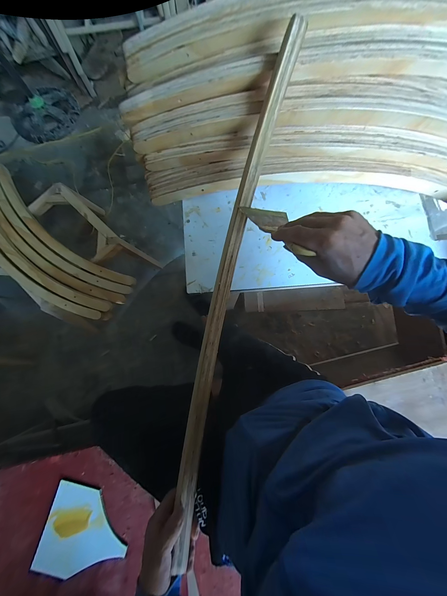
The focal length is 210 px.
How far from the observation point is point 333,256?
0.24 metres

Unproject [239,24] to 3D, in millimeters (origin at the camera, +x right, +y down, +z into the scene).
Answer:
(30, -509, 390)

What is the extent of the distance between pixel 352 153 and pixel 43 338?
1711 mm

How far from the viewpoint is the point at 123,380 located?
120.7cm

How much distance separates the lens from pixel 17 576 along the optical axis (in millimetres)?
465

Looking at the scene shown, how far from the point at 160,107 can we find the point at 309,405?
0.68m

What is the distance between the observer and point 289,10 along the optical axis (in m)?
0.37

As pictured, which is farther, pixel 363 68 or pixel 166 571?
pixel 363 68

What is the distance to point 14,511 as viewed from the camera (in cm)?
48.2

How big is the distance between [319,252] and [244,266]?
28.3cm

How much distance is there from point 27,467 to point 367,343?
1555 mm

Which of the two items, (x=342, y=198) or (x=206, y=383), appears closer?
(x=206, y=383)

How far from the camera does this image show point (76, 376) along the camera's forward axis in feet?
3.92

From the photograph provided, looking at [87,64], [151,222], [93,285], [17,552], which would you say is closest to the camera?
[17,552]

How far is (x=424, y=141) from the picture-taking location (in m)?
0.47

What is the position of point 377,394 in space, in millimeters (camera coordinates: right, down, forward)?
(385, 242, 524)

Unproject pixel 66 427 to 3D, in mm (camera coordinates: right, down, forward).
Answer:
(-701, 578, 936)

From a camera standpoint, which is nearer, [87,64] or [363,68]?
[363,68]

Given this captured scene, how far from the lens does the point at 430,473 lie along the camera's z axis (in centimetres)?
18.2

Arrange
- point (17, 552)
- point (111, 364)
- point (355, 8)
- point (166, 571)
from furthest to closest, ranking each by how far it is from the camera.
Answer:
point (111, 364) > point (17, 552) > point (355, 8) > point (166, 571)

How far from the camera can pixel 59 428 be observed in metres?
0.92

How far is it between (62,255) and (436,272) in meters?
1.23

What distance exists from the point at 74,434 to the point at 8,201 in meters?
1.15
